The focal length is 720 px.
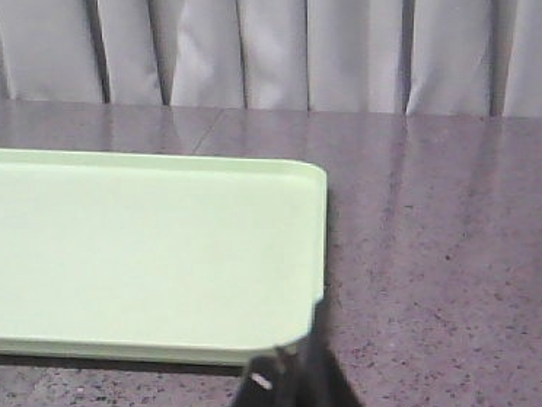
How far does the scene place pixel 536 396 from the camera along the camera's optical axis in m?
0.293

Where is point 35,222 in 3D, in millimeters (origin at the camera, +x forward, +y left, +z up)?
(445, 145, -12)

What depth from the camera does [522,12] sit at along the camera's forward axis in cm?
72.5

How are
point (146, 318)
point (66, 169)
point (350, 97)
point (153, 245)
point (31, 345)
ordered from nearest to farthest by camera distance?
point (31, 345), point (146, 318), point (153, 245), point (66, 169), point (350, 97)

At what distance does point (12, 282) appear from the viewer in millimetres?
373

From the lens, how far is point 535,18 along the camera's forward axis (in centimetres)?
72.8

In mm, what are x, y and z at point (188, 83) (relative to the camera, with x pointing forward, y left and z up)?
(784, 90, 130)

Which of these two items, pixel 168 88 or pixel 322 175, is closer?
pixel 322 175

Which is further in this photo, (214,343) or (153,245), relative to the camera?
(153,245)

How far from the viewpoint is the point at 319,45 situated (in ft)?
2.490

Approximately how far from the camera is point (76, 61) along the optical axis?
2.560 ft

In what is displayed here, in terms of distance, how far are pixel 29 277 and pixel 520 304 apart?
0.254 m

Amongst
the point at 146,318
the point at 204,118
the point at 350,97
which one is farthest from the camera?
the point at 350,97

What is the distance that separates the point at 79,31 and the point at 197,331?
52.6 centimetres

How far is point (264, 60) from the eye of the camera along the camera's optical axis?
2.527 feet

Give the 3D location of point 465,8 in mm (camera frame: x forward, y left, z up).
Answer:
(732, -198, 198)

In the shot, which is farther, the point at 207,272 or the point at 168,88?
the point at 168,88

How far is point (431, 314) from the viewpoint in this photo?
355 mm

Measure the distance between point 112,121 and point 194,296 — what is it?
0.394 meters

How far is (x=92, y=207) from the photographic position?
18.59 inches

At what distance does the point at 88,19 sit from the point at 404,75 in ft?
1.123

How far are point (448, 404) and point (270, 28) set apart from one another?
21.41 inches

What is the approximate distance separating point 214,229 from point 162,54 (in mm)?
396
